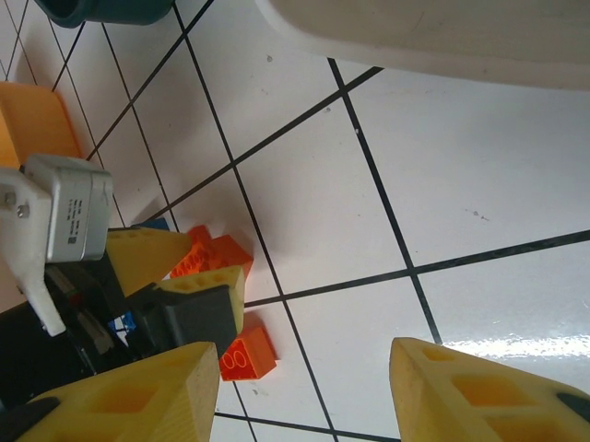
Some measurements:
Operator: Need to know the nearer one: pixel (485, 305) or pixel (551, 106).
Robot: pixel (551, 106)
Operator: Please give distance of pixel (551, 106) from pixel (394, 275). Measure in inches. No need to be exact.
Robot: 4
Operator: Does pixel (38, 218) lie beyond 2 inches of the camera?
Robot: yes
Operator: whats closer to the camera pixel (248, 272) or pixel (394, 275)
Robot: pixel (394, 275)
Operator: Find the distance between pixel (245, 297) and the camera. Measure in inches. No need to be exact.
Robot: 11
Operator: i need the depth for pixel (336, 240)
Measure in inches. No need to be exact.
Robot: 8
